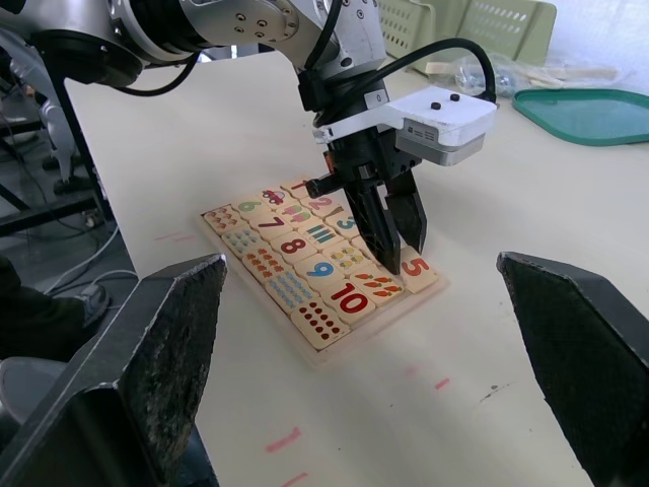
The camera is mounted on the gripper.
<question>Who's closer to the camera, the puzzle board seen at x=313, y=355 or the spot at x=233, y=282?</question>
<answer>puzzle board seen at x=313, y=355</answer>
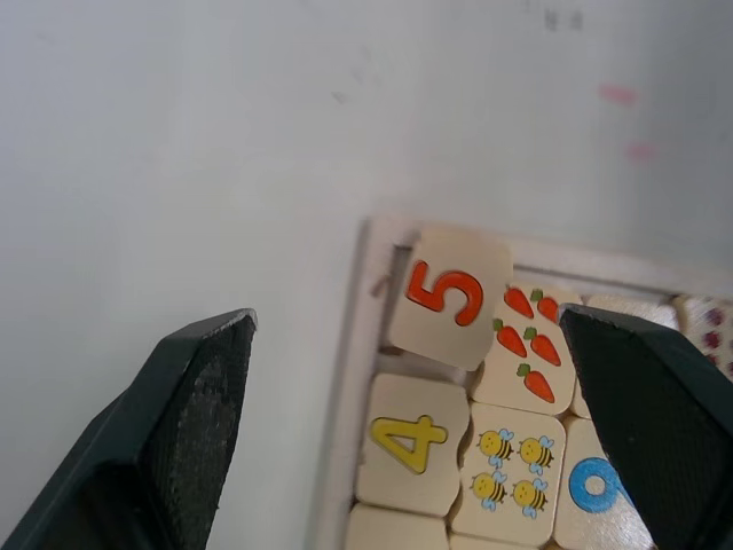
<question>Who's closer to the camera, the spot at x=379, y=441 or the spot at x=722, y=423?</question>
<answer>spot at x=722, y=423</answer>
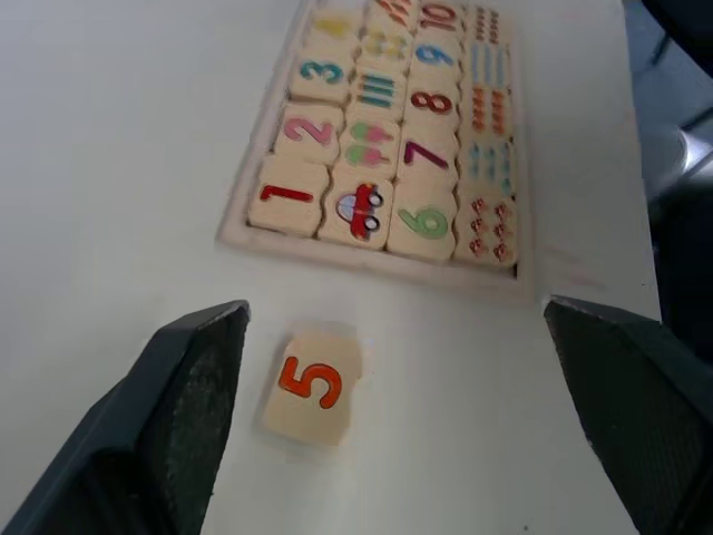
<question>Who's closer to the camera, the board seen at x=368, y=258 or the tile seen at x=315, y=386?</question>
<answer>tile</answer>
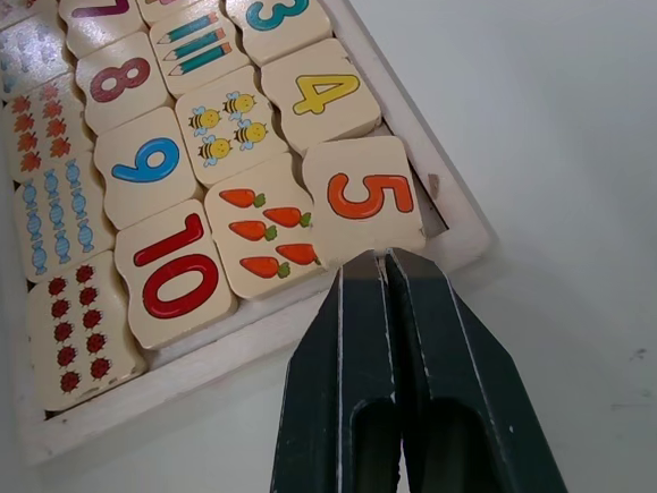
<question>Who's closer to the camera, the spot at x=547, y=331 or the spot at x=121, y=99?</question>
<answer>spot at x=547, y=331</answer>
